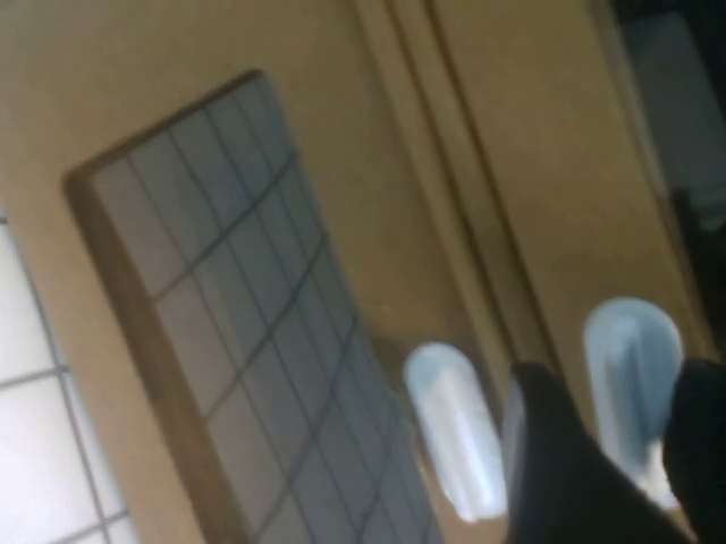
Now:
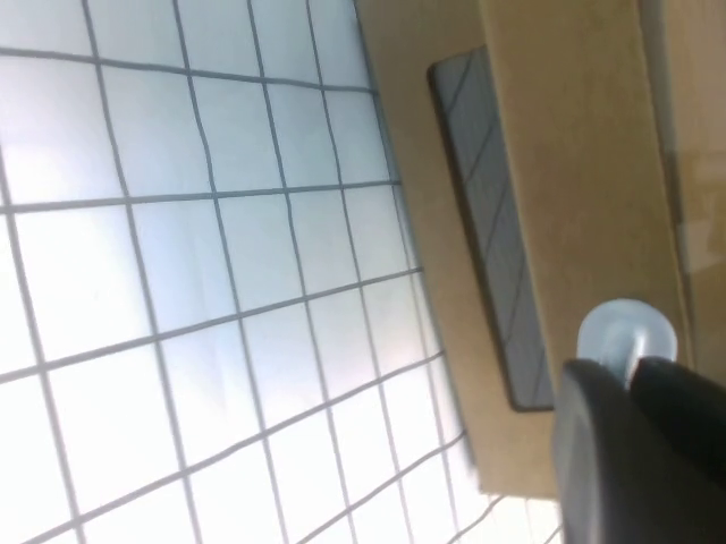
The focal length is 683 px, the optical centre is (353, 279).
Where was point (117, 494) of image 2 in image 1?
out of view
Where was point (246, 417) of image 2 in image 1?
out of view
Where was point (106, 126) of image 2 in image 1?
out of view
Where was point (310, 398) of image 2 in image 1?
out of view
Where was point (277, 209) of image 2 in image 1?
out of view
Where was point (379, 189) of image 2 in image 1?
[33, 389]
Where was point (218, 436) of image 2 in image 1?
out of view
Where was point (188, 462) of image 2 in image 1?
out of view
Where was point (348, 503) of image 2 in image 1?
out of view
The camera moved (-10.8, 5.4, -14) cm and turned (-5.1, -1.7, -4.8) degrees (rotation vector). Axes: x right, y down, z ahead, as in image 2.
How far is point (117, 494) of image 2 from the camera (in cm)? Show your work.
In image 1: out of view, so can't triangulate
Estimated depth ≈ 22.5 cm
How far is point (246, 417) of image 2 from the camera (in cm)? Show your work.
In image 1: out of view, so can't triangulate
Estimated depth ≈ 27.0 cm
